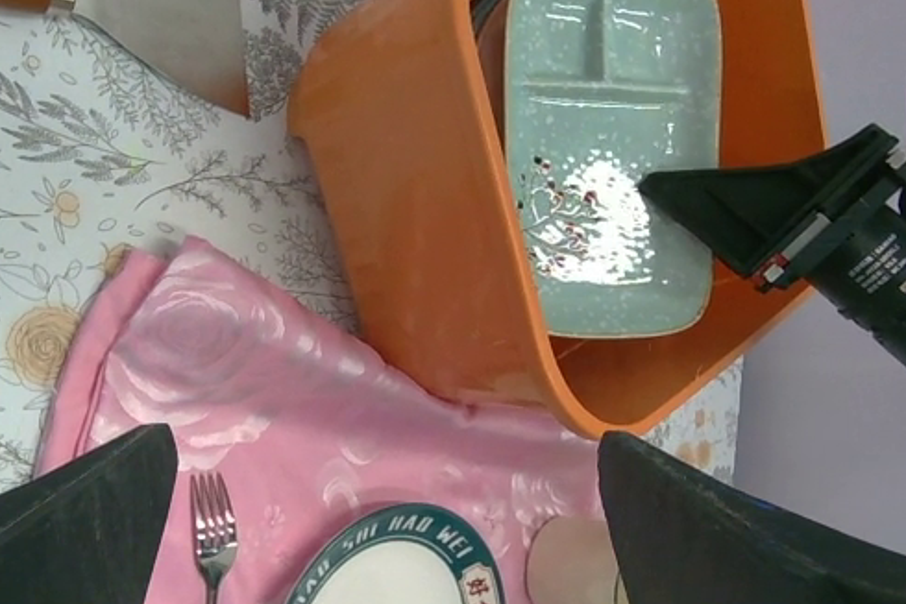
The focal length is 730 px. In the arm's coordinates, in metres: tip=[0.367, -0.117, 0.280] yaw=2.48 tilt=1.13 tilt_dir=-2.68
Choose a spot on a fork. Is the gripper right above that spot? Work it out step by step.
Fork: at (213, 516)
Spot straight below the gripper: (23, 424)
Offset right in the image ≈ 0.095 m
Offset up in the image ≈ -0.050 m
Image right, in the arm's axes = (cos(yaw), sin(yaw)) = (cos(2.48), sin(2.48)) = (-0.789, 0.614)
Image up, in the arm's axes = (-sin(yaw), cos(yaw)) = (-0.614, -0.789)
Move = offset right × image right + offset up × image up = 0.095 × (-0.789, 0.614) + (-0.050) × (-0.614, -0.789) = (-0.044, 0.098) m
New position = tip + move = (0.367, -0.117) + (-0.044, 0.098) = (0.323, -0.019) m
Length of the move = √((-0.044)² + 0.098²) = 0.107 m
Lined up (within 0.02 m)? 0.107 ≥ 0.02, so no
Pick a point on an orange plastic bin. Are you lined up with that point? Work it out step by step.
Orange plastic bin: at (391, 111)
Spot straight below the gripper: (23, 424)
Offset right in the image ≈ 0.126 m
Offset up in the image ≈ 0.150 m
Image right, in the arm's axes = (cos(yaw), sin(yaw)) = (cos(2.48), sin(2.48)) = (-0.789, 0.614)
Image up, in the arm's axes = (-sin(yaw), cos(yaw)) = (-0.614, -0.789)
Move = offset right × image right + offset up × image up = 0.126 × (-0.789, 0.614) + 0.150 × (-0.614, -0.789) = (-0.192, -0.041) m
New position = tip + move = (0.367, -0.117) + (-0.192, -0.041) = (0.175, -0.158) m
Length of the move = √((-0.192)² + (-0.041)²) = 0.196 m
Lined up (within 0.02 m)? 0.196 ≥ 0.02, so no
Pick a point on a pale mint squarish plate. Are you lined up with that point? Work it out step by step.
Pale mint squarish plate: at (612, 96)
Spot straight below the gripper: (23, 424)
Offset right in the image ≈ 0.272 m
Offset up in the image ≈ 0.191 m
Image right, in the arm's axes = (cos(yaw), sin(yaw)) = (cos(2.48), sin(2.48)) = (-0.789, 0.614)
Image up, in the arm's axes = (-sin(yaw), cos(yaw)) = (-0.614, -0.789)
Move = offset right × image right + offset up × image up = 0.272 × (-0.789, 0.614) + 0.191 × (-0.614, -0.789) = (-0.332, 0.016) m
New position = tip + move = (0.367, -0.117) + (-0.332, 0.016) = (0.035, -0.101) m
Length of the move = √((-0.332)² + 0.016²) = 0.332 m
Lined up (within 0.02 m)? 0.332 ≥ 0.02, so no
